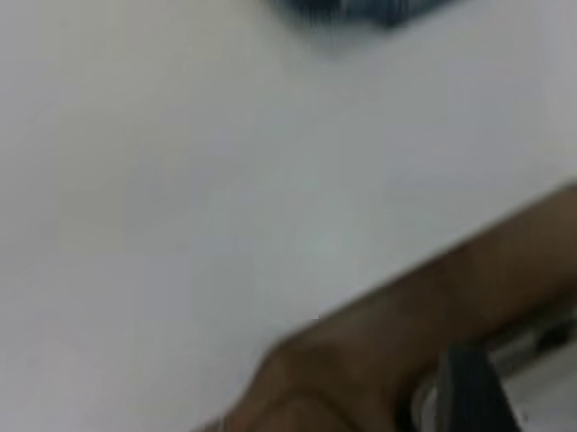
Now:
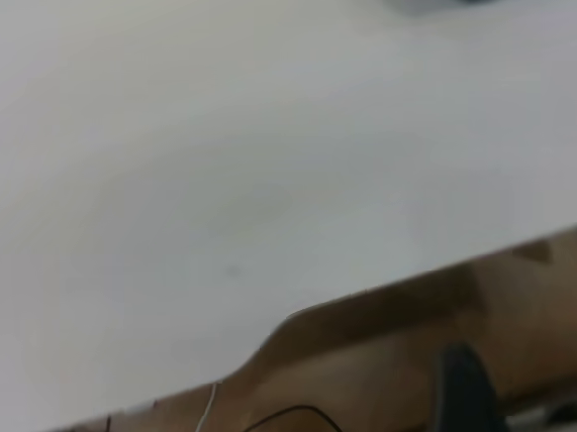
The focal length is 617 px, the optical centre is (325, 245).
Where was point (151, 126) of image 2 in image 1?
[107, 221]
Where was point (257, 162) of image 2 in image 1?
[211, 232]
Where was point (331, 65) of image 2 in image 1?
[259, 124]
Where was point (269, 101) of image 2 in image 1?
[210, 172]
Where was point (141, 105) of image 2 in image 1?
[93, 203]
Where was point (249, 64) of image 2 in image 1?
[183, 140]
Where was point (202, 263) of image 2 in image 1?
[184, 338]
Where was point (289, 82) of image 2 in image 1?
[224, 149]
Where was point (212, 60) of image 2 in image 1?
[148, 144]
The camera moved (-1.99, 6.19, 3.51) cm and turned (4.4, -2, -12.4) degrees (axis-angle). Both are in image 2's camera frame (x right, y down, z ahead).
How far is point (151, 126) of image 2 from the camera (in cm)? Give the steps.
Same point in image 1: (107, 221)
Lens distortion: small
With the camera's turn undone = (107, 221) rotated by (-4.4, 2, 12.4) degrees = (136, 225)
Parallax in y = 225 - 126 = 99 px
Pixels from centre = 225 - 245 = -20 px
Depth = (focal length × move down - pixels from centre × move ahead) / parallax = (617 × 6.19 - (-20) × 3.51) / 99 = (3819.23 - (-70.2)) / 99 = 3889.43 / 99 = 39.3 cm
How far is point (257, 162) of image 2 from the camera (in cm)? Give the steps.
Same point in image 1: (211, 232)
Lens distortion: small
With the camera's turn undone = (211, 232) rotated by (-4.4, 2, 12.4) degrees = (233, 257)
Parallax in y = 257 - 162 = 95 px
Pixels from centre = 257 - 245 = 12 px
Depth = (focal length × move down - pixels from centre × move ahead) / parallax = (617 × 6.19 - 12 × 3.51) / 95 = (3819.23 - 42.12) / 95 = 3777.11 / 95 = 39.8 cm
